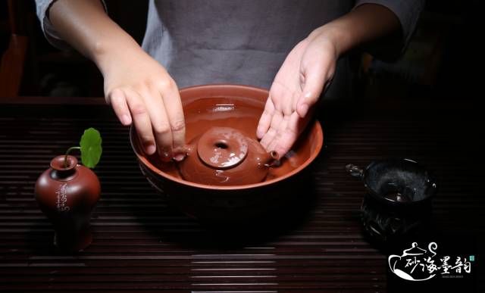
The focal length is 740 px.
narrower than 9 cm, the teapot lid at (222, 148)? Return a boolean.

True

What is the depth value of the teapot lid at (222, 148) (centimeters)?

It's 96.6 cm away.

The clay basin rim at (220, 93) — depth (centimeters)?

Roughly 108.3 cm from the viewpoint.

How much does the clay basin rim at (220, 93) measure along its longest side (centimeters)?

It's 26.5 cm long.

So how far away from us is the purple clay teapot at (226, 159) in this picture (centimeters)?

It's 95.3 cm away.

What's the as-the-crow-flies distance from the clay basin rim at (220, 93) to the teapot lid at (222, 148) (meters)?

~0.142 m

